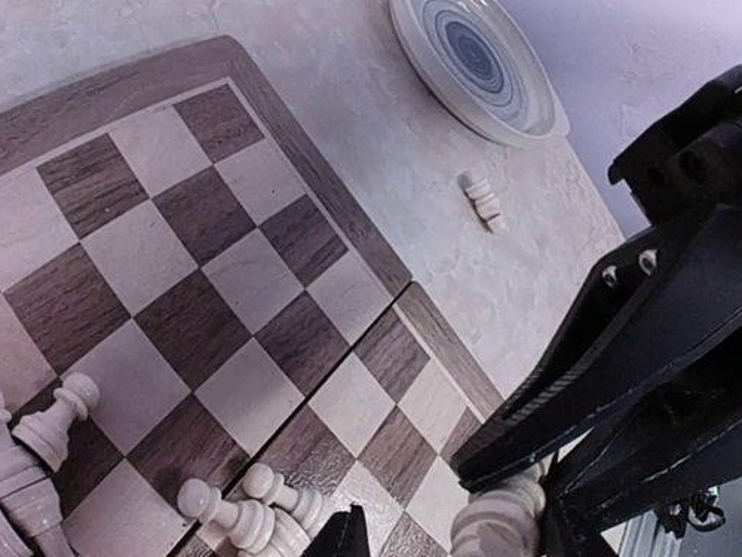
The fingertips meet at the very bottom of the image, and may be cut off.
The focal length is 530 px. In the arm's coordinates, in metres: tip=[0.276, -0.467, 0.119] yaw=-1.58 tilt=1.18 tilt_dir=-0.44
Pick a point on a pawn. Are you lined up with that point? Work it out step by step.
Pawn: at (248, 523)
Spot straight below the gripper: (456, 532)
Gap right in the picture ~ -0.013 m
Gap up in the picture ~ 0.002 m
Picture right, in the arm's axes = (cos(yaw), sin(yaw)) = (cos(-1.58), sin(-1.58)) = (-0.009, -1.000)
Picture up, in the arm's axes = (-sin(yaw), cos(yaw)) = (1.000, -0.009)
Move = gap right * picture right + gap up * picture up = -0.013 * (-0.009, -1.000) + 0.002 * (1.000, -0.009) = (0.002, 0.013) m
Goal = tip + move = (0.276, -0.467) + (0.002, 0.013) = (0.278, -0.454) m
Length of the move = sqrt(0.002**2 + 0.013**2) = 0.013 m
Lined up (within 0.02 m)? 0.013 < 0.02, so yes
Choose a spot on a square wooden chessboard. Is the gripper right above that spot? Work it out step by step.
Square wooden chessboard: at (172, 248)
Spot straight below the gripper: (456, 532)
Gap right in the picture ~ -0.049 m
Gap up in the picture ~ 0.086 m
Picture right, in the arm's axes = (cos(yaw), sin(yaw)) = (cos(-1.58), sin(-1.58)) = (-0.009, -1.000)
Picture up, in the arm's axes = (-sin(yaw), cos(yaw)) = (1.000, -0.009)
Move = gap right * picture right + gap up * picture up = -0.049 * (-0.009, -1.000) + 0.086 * (1.000, -0.009) = (0.086, 0.048) m
Goal = tip + move = (0.276, -0.467) + (0.086, 0.048) = (0.362, -0.419) m
Length of the move = sqrt(0.086**2 + 0.048**2) = 0.098 m
Lined up (within 0.02 m)? 0.098 >= 0.02, so no
